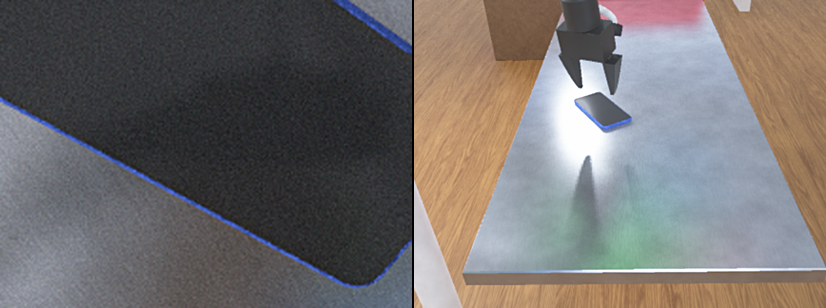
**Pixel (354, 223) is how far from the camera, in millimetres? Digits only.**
165

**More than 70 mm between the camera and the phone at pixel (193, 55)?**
Yes.

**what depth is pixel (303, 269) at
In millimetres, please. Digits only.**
182

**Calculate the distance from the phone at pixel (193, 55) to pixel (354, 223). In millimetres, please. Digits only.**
68

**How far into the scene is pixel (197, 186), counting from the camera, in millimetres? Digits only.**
166

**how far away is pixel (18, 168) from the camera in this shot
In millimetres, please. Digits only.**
179

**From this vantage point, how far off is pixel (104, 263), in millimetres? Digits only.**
189

